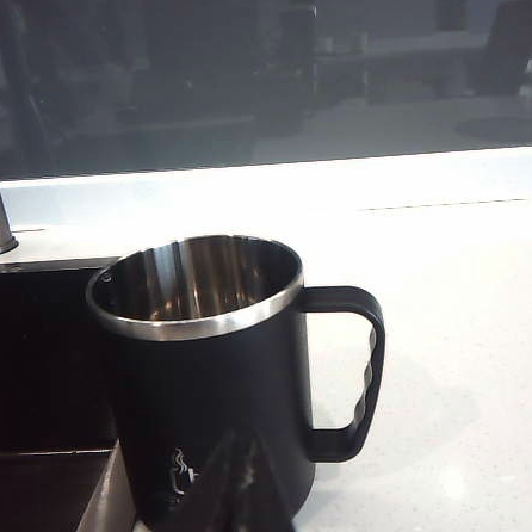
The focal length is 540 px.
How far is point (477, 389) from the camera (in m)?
0.314
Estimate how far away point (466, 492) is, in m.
0.246
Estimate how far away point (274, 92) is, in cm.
58.7
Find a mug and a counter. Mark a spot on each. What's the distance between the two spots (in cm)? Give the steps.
Mug: at (210, 377), depth ≈ 18.9 cm
Counter: at (527, 342), depth ≈ 35.4 cm
Difference in the image plane ≈ 18.2 cm
Depth difference = 35.4 − 18.9 = 16.5 cm
Straight-line distance = √(difference in the image plane² + depth difference²) = √(18.2² + 16.5²) = 24.6 cm
